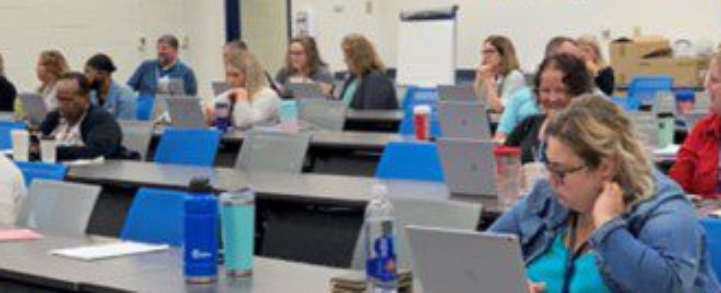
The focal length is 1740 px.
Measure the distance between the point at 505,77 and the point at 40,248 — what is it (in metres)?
5.86

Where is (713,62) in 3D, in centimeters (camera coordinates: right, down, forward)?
(115, -27, 561)

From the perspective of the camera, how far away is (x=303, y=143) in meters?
7.69

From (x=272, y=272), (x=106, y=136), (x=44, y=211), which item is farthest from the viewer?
(x=106, y=136)

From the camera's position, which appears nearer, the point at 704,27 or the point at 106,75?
the point at 106,75

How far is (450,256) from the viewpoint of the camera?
368cm

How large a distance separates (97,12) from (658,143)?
1052 cm

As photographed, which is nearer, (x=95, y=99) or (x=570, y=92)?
(x=570, y=92)

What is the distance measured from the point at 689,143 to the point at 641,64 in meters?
8.07

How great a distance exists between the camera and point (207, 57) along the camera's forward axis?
17798 mm

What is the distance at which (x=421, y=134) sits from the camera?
8.62 m

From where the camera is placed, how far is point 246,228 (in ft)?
14.4

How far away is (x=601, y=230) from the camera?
3841mm

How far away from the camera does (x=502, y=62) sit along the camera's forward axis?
34.6 feet

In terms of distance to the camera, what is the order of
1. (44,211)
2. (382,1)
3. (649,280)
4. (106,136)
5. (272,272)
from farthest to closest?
1. (382,1)
2. (106,136)
3. (44,211)
4. (272,272)
5. (649,280)

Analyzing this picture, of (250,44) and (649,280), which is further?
(250,44)

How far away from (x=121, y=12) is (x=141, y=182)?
10.1m

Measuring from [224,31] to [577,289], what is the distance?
13979 millimetres

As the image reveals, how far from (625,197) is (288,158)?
392cm

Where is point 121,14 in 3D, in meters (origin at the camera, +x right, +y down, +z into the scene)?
(-2.34, -1.30, 17.22)

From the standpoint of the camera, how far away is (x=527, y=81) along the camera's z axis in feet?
36.8

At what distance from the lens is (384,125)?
35.8 ft

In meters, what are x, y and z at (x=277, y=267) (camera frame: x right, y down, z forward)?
(-0.21, 0.31, 4.49)
